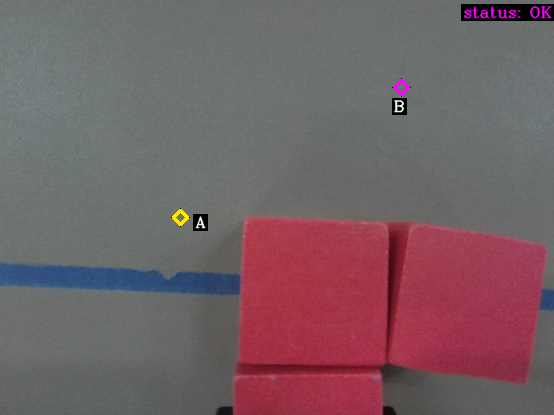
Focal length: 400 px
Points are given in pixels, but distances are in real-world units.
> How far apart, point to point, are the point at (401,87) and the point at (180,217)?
Around 0.122 m
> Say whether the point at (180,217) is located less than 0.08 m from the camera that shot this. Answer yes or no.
No
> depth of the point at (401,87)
Around 0.193 m
